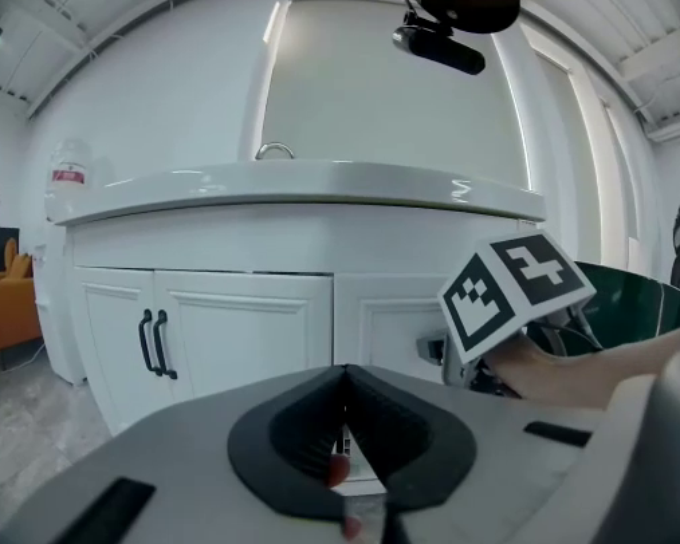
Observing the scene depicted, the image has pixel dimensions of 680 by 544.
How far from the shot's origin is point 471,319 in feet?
0.40

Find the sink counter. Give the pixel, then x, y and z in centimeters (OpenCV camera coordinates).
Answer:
[303,185], at (-4.4, -10.4, 23.0)

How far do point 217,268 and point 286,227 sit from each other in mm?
114

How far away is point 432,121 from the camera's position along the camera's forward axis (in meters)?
0.82

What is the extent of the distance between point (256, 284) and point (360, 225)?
157 mm

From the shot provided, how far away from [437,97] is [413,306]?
1195 millimetres

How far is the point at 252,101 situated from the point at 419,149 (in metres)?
0.81

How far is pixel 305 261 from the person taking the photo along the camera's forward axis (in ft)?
0.85

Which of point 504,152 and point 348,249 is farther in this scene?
point 504,152

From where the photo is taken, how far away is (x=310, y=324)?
26.5 cm

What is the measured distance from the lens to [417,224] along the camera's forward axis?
0.837ft

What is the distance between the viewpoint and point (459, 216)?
0.25 m

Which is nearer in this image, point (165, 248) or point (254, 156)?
point (165, 248)

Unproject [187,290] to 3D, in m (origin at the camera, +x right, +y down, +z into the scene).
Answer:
(-0.227, 0.027, 0.260)

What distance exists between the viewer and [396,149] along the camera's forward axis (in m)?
0.84

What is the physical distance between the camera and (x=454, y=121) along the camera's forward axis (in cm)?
81.9

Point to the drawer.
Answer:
(385, 316)

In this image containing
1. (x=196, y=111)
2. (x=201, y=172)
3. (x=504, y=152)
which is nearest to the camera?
(x=201, y=172)

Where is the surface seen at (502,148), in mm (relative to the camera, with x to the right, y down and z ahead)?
(900, -691, 831)
